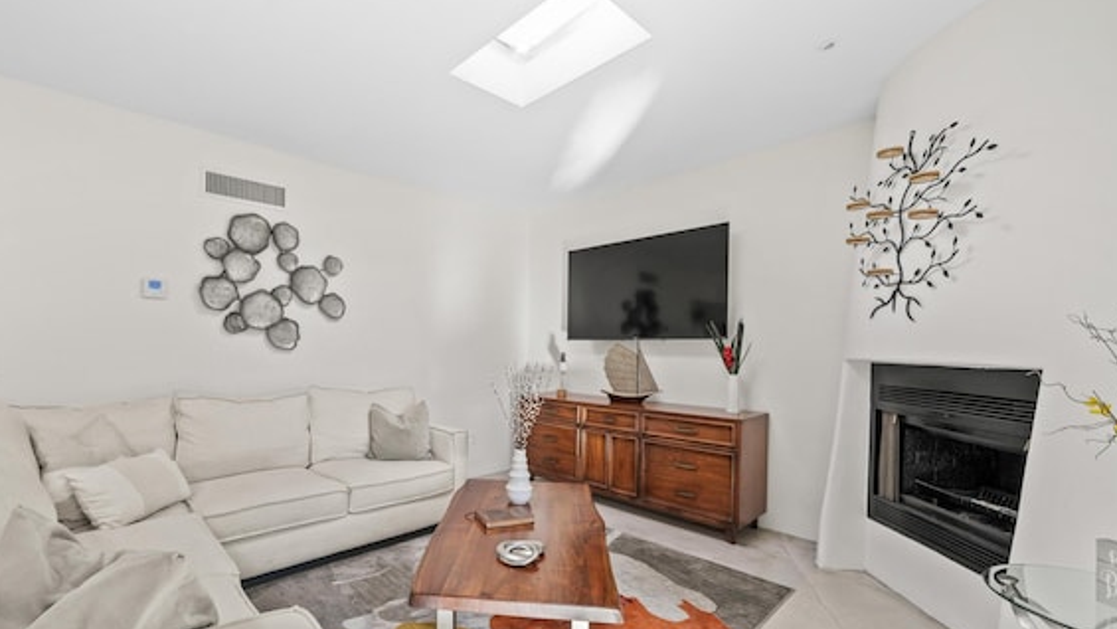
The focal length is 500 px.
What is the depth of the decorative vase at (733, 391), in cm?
330.0
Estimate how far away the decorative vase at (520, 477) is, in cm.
237.3
